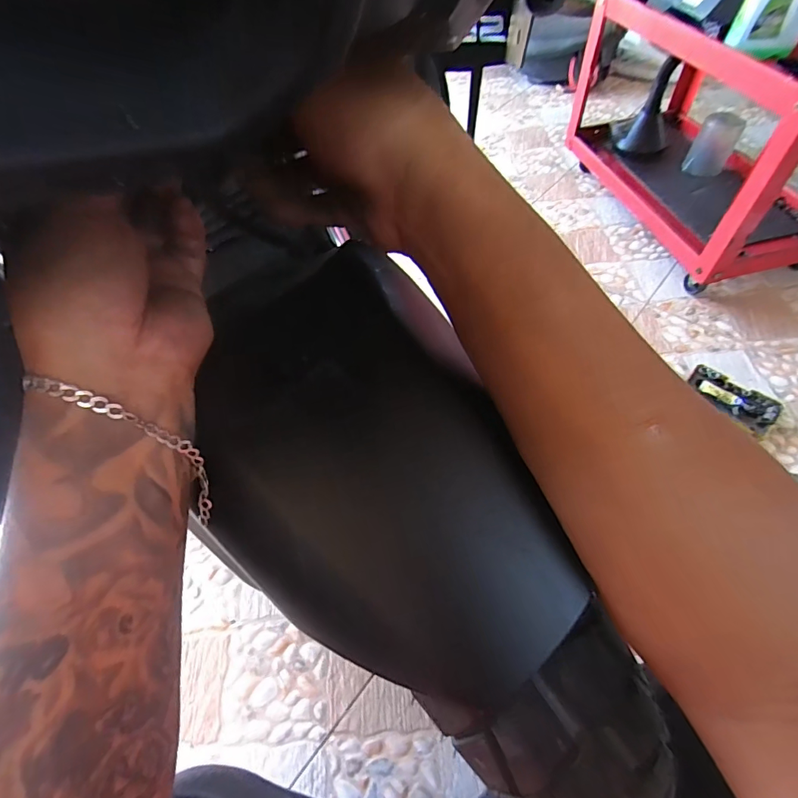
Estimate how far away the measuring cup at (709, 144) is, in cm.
112.3
